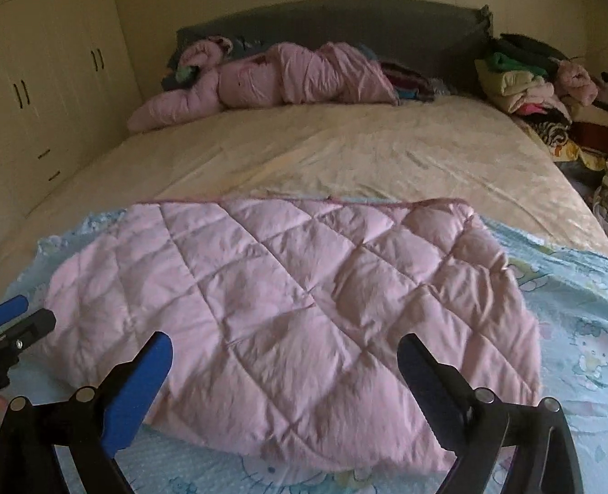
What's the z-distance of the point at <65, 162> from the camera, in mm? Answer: 1511 mm.
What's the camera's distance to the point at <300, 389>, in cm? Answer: 16.8 cm.
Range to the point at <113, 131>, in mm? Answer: 1920 mm.
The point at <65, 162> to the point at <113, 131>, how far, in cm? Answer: 57.5 cm.
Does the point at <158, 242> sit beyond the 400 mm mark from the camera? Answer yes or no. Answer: No.
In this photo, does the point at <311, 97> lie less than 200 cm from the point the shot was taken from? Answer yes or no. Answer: Yes.
